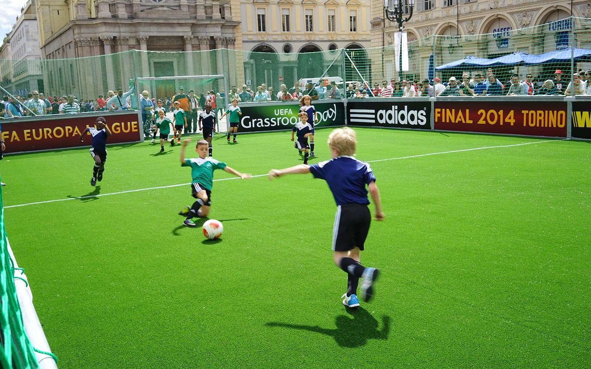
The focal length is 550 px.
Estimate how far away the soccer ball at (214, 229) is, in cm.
778.1
